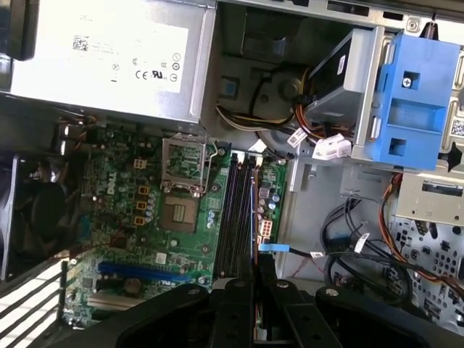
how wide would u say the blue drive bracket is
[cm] It's about 4.5 centimetres across.
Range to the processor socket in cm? I'd estimate 34.1 centimetres.
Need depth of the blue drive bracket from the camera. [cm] 18.2 centimetres, roughly.
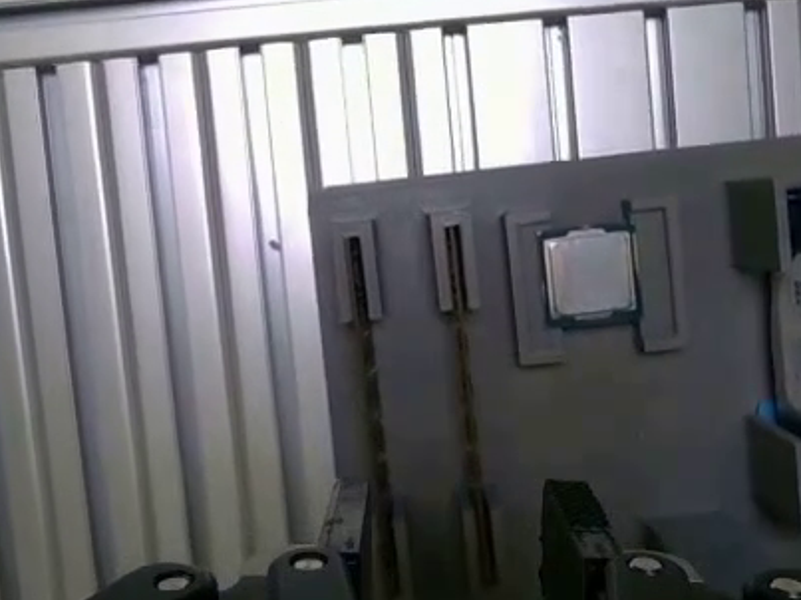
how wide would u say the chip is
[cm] It's about 3.4 centimetres across.
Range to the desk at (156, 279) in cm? I'd estimate 30.9 centimetres.
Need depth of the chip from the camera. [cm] 29.2 centimetres, roughly.
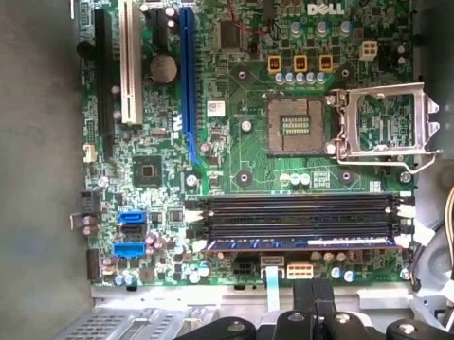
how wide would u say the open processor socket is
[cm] It's about 4.1 centimetres across.
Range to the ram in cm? I'd estimate 25.9 centimetres.
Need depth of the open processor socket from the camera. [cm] 27.4 centimetres, roughly.
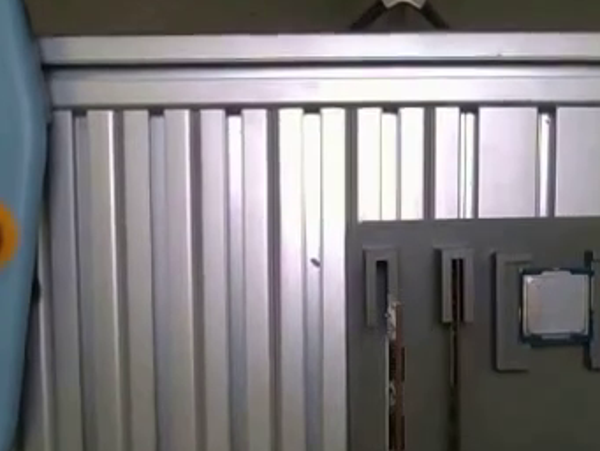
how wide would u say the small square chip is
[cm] It's about 3.3 centimetres across.
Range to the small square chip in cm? I'd estimate 34.0 centimetres.
